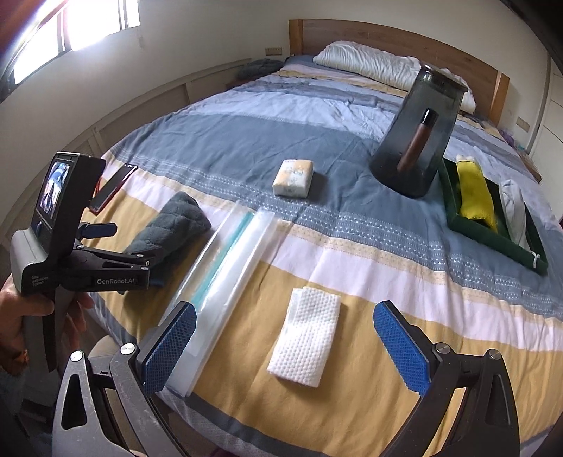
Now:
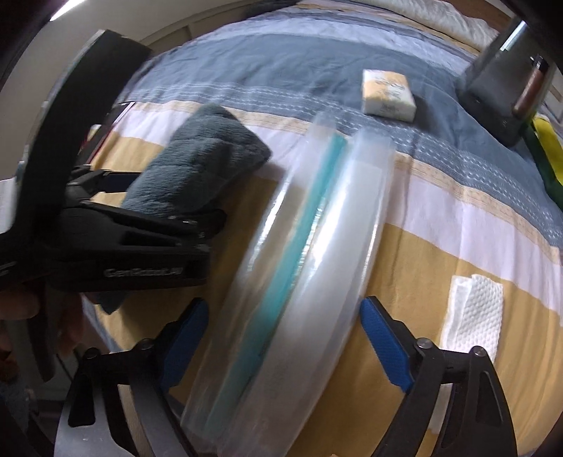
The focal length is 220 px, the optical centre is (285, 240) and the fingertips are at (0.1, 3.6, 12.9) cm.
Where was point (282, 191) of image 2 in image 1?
[206, 247]
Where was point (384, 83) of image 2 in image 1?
[289, 172]
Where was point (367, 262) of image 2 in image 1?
[239, 281]
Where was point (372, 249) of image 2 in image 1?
[243, 275]
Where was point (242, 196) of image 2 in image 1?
[194, 245]
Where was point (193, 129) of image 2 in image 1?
[172, 208]
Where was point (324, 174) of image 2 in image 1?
[234, 236]
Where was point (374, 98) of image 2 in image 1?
[278, 185]
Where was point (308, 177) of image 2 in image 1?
[223, 239]
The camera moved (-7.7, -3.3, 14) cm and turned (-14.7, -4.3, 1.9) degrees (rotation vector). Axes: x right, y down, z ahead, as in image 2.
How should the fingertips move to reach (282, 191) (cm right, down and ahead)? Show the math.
In image 1: (206, 247)
Lens distortion: too large to triangulate
Estimated depth ≈ 14.4 cm
Right of the camera = (x - centre x) · depth / focal length = (282 - 285) · 14.4 / 220 = -0.2 cm
Down from the camera = (y - centre y) · depth / focal length = (191 - 240) · 14.4 / 220 = -3.2 cm
Offset = (right, down, depth) - fingertips = (-0.2, -3.2, 14.4) - (0.1, 3.6, 12.9) = (-0.3, -6.8, 1.5) cm
Between the fingers? no
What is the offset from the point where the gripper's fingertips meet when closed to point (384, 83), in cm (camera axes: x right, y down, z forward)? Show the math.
In image 1: (289, 172)
Lens distortion: too large to triangulate
Estimated depth ≈ 16.7 cm
Right of the camera ≈ 10.3 cm
Down from the camera ≈ -16.4 cm
Offset = (right, down, depth) - fingertips = (10.3, -16.4, 16.7) - (0.1, 3.6, 12.9) = (10.2, -20.0, 3.8) cm
Between the fingers? no
